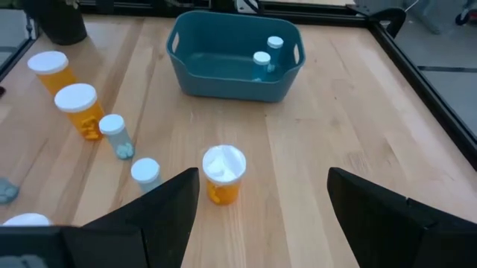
How far is it, along the gripper's heading, from the fingertips to the small bottle located at (x=113, y=129)?
Answer:
0.156 m
On which side, left or right, of the fingers is the small bottle located at (x=113, y=129)?
Answer:
left
the smooth teal plastic bin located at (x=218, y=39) less than 0.9 m from the end effector fingertips
Answer yes or no.
Answer:
yes
